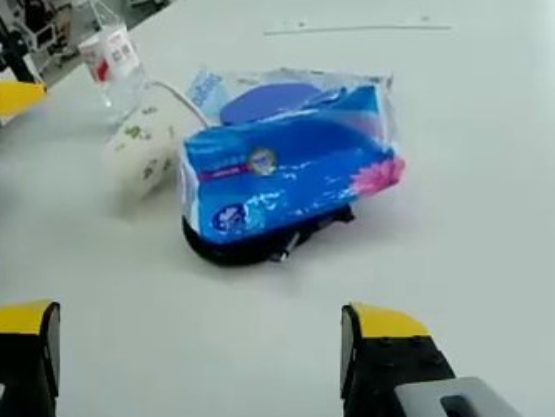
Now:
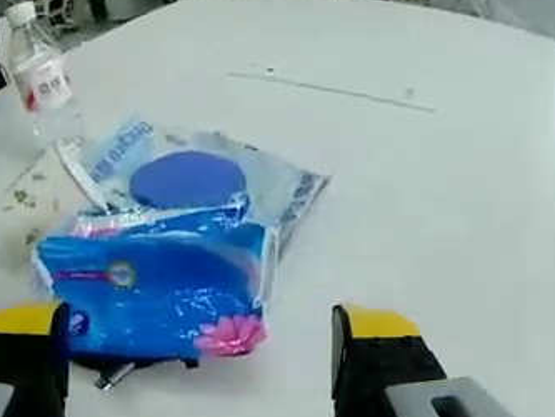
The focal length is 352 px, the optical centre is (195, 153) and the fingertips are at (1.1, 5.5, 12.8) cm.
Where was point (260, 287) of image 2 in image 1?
[384, 135]
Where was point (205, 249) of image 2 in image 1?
[328, 120]
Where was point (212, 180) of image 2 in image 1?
[295, 98]
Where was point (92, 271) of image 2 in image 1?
[234, 165]
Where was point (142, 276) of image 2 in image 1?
[280, 157]
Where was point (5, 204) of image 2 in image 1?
[117, 143]
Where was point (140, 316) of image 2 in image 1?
[291, 188]
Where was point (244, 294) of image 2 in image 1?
[372, 146]
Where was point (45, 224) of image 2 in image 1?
[163, 153]
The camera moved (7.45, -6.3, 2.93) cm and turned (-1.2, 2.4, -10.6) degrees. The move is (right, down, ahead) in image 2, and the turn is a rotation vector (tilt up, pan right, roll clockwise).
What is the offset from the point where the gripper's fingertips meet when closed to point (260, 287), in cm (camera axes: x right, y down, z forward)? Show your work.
Match in image 1: (384, 135)
Lens distortion: large, but it mostly cancels out here
Without the rotation = (384, 135) rotated by (1.2, -2.4, 10.6) degrees = (366, 161)
Disparity in y = 161 - 287 = -126 px
Pixels from centre = 161 - 153 = 8 px
Depth = (focal length * move down - pixels from centre * move ahead) / disparity = (352 * (-6.3) - 8 * 2.93) / (-126) = (-2217.6 - 23.44) / (-126) = -2241.04 / (-126) = 17.8 cm
Right of the camera ≈ 3.5 cm
Down from the camera ≈ 7.3 cm
From the fingertips = (right, down, depth) - fingertips = (3.5, 7.3, 17.8) - (1.1, 5.5, 12.8) = (2.4, 1.8, 5.0) cm
Between the fingers? no
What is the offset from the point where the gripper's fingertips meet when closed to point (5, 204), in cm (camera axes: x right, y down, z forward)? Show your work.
Match in image 1: (117, 143)
Lens distortion: too large to triangulate
Depth ≈ 23.8 cm
Right of the camera ≈ -14.4 cm
Down from the camera ≈ 3.9 cm
From the fingertips = (right, down, depth) - fingertips = (-14.4, 3.9, 23.8) - (1.1, 5.5, 12.8) = (-15.5, -1.6, 11.0) cm
Between the fingers? no
